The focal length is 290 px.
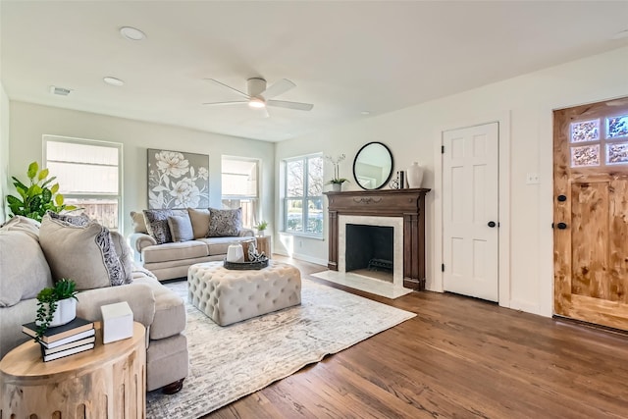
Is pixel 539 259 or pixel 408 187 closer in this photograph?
pixel 539 259

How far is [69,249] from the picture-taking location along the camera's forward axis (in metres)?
1.56

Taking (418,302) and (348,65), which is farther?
(418,302)

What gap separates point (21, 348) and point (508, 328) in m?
3.42

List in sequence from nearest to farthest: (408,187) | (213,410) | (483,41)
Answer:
(213,410) → (483,41) → (408,187)

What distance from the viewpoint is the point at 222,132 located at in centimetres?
584

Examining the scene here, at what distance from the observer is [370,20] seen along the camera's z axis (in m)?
2.19

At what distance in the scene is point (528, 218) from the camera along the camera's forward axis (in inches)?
123

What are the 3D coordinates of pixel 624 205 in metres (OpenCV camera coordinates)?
(2.75, -0.03, 2.58)

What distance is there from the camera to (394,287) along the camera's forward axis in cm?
404

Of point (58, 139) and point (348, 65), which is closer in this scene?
point (348, 65)

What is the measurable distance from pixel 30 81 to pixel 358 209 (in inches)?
174

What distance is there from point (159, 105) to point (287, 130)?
219cm

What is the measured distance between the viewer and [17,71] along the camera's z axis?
307 cm

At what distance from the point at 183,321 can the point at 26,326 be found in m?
0.74

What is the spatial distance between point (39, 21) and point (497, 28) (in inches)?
139

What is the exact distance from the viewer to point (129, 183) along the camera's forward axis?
4.91m

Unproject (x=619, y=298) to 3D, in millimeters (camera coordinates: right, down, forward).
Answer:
(2739, 800, 2615)

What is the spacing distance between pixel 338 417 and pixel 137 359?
41.9 inches

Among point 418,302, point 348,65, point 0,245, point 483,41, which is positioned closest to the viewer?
point 0,245

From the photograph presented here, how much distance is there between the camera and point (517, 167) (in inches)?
126

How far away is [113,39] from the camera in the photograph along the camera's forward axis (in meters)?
2.45

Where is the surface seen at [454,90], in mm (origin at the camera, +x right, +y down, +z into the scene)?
(1723, -1453, 3572)
